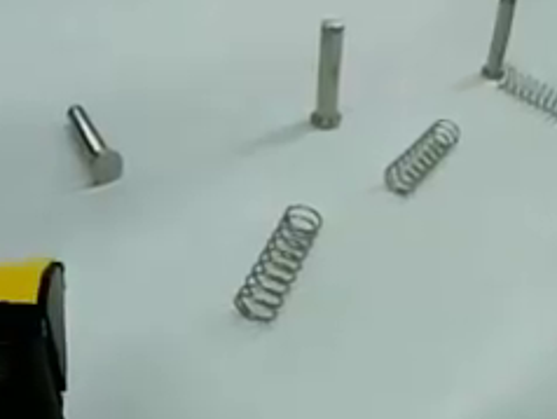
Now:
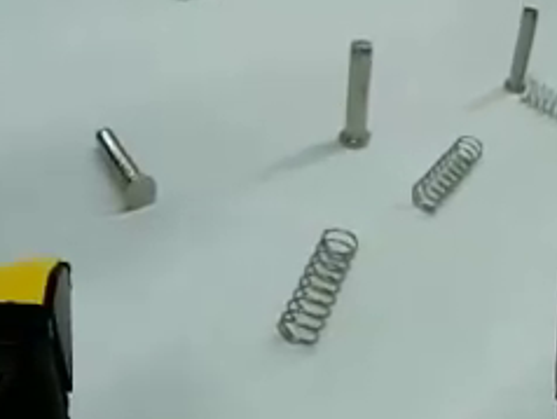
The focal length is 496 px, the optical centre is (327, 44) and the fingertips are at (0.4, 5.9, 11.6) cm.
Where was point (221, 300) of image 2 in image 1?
[182, 275]
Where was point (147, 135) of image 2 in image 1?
[120, 116]
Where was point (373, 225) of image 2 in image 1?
[339, 204]
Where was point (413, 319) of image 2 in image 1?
[378, 300]
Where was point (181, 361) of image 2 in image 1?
[148, 338]
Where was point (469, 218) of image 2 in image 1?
[444, 202]
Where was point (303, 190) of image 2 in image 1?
[271, 169]
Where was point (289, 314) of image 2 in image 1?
[246, 289]
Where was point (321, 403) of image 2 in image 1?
[279, 383]
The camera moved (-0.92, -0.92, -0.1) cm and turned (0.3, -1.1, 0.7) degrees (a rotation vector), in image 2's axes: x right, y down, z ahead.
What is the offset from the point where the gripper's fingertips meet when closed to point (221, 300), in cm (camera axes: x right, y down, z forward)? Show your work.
Match in image 1: (182, 275)
Lens distortion: too large to triangulate
Depth by eye ≈ 17.0 cm
Right of the camera ≈ -4.1 cm
Down from the camera ≈ 9.9 cm
From the fingertips = (right, down, depth) − fingertips = (-4.1, 9.9, 17.0) − (0.4, 5.9, 11.6) = (-4.5, 4.0, 5.4) cm
If I closed now, would that point be between the fingertips? no
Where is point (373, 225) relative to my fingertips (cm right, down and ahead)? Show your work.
Match in image 1: (339, 204)
Lens distortion: small
With the camera's turn undone = (339, 204) rotated by (-0.3, 1.1, -0.7) degrees = (351, 207)
Shift in x = 351 − 373 = -22 px
Pixels from centre = 351 − 327 = 24 px
Depth = (focal length × move right − pixels from centre × move ahead) / shift = (496 × (-0.92) − 24 × (-0.1)) / (-22) = (-456.32 − (-2.4)) / (-22) = -453.92 / (-22) = 20.6 cm
Right of the camera ≈ 2.0 cm
Down from the camera ≈ 7.9 cm
From the fingertips = (right, down, depth) − fingertips = (2.0, 7.9, 20.6) − (0.4, 5.9, 11.6) = (1.6, 2.0, 9.0) cm
If I closed now, would that point be between the fingertips? no
